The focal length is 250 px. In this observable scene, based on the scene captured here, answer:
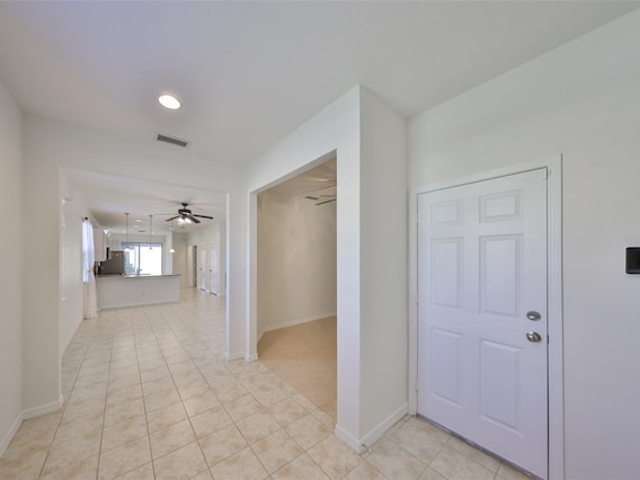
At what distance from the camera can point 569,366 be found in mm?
1601

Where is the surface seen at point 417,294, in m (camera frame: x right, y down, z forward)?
(0.85, 0.49, 2.29)

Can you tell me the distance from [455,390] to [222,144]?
3270 millimetres

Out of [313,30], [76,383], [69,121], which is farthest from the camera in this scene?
[76,383]

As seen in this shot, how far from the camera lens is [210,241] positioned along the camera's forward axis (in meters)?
9.23

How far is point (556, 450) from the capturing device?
1.63m

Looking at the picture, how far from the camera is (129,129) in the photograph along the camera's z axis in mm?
2358

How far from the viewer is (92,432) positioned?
1.90 m

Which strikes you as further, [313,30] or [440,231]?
[440,231]

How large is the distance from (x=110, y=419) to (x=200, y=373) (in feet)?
3.12

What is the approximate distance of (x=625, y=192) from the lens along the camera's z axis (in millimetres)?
1449

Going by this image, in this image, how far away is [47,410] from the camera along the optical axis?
2.09 metres

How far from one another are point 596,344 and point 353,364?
1.42m

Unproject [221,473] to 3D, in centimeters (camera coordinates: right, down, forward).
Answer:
(-66, 154, 160)

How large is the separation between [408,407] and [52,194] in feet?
12.5

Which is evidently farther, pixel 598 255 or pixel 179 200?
pixel 179 200

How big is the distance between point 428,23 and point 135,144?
293 cm

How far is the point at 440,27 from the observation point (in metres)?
1.45

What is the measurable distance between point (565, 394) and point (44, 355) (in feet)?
13.2

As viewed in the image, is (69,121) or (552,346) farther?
(69,121)

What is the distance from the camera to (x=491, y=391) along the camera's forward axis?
6.20 ft

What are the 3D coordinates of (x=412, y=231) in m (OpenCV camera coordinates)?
(0.82, -0.08, 2.31)

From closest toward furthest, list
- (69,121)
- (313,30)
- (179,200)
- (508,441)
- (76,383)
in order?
(313,30)
(508,441)
(69,121)
(76,383)
(179,200)
